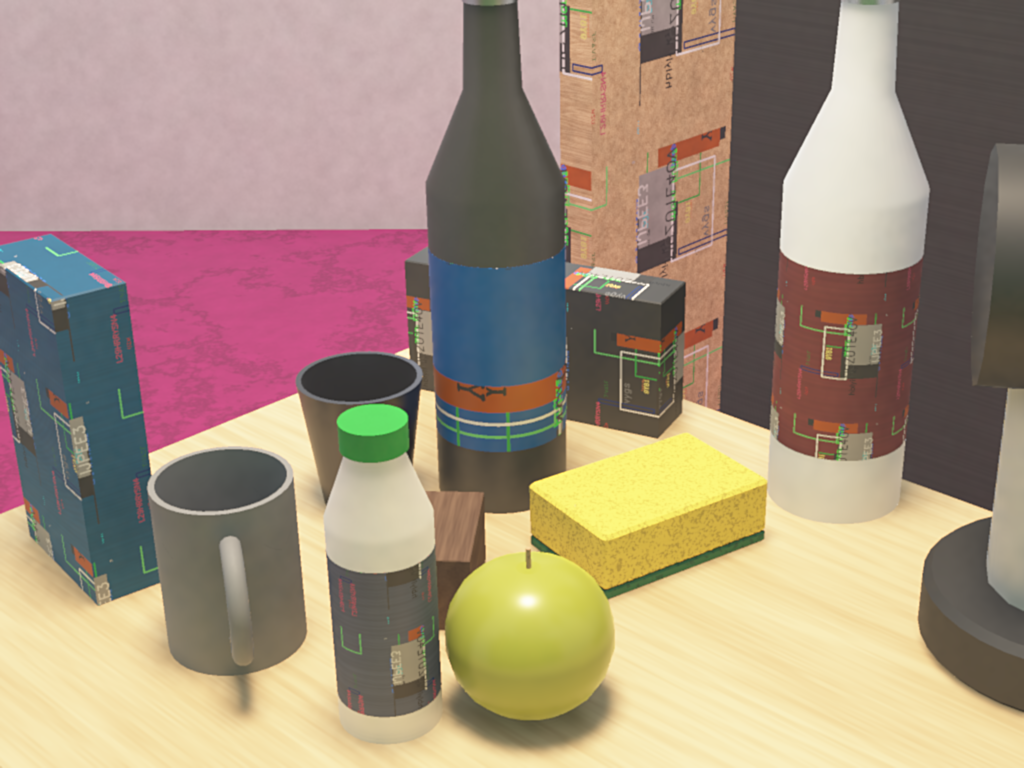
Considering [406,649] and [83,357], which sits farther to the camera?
[83,357]

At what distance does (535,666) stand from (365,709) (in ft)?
0.267

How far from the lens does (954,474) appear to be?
50.80 inches

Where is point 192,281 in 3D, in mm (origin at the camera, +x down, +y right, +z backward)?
(-254, -792, -3881)

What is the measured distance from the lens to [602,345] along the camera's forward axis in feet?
3.178

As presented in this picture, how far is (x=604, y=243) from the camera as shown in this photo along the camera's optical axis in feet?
8.770

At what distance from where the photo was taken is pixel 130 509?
2.652 feet

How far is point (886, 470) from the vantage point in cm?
87.1

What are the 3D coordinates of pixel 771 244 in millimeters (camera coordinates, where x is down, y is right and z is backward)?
(-120, 223, -1348)

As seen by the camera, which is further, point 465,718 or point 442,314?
point 442,314

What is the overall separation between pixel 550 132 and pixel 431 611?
346.8cm

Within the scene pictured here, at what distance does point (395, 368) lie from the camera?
0.911 m

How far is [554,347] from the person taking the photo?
0.870 meters

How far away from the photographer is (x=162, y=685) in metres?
0.752

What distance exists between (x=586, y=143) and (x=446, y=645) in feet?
6.379

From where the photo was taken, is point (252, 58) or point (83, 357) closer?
point (83, 357)

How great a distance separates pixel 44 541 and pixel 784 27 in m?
0.731
